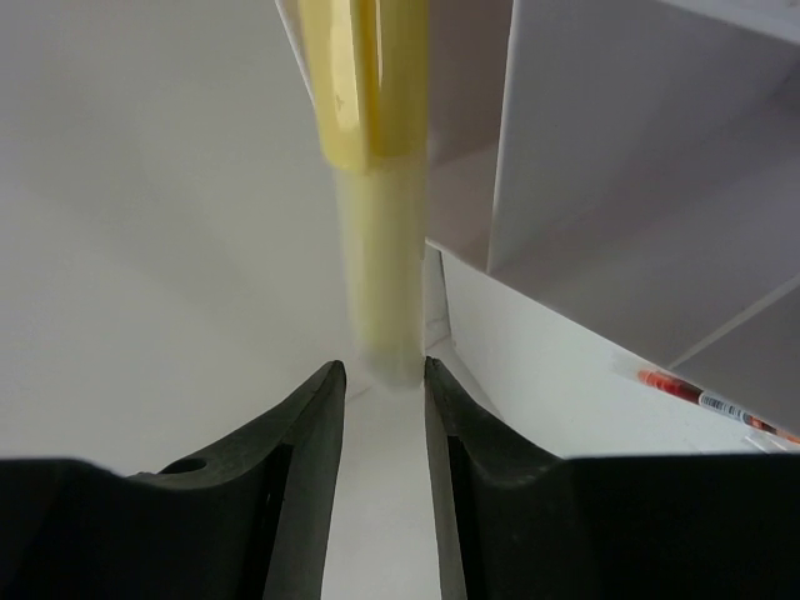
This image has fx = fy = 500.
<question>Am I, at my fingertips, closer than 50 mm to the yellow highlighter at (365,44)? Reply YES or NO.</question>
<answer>NO</answer>
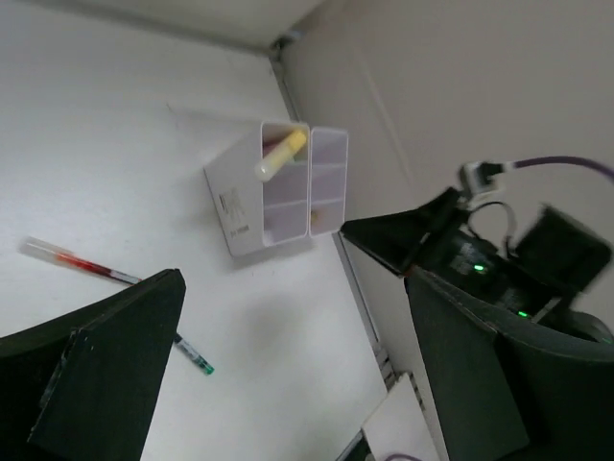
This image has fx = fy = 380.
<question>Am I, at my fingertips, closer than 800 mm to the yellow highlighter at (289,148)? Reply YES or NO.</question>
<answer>YES</answer>
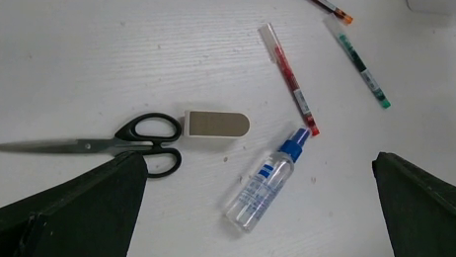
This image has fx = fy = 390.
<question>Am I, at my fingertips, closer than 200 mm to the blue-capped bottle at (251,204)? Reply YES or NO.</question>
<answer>NO</answer>
